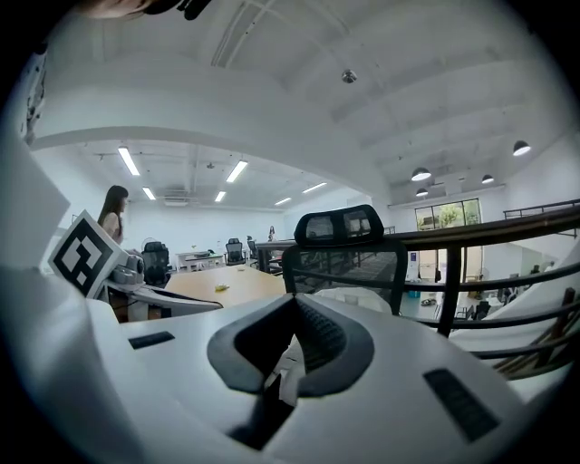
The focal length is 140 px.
* **lens-to-point [399, 151] distance:** 313 centimeters
* **lens-to-point [395, 126] distance:** 238 centimeters
* **greater camera distance (point [343, 193], point [377, 140]):** point [343, 193]
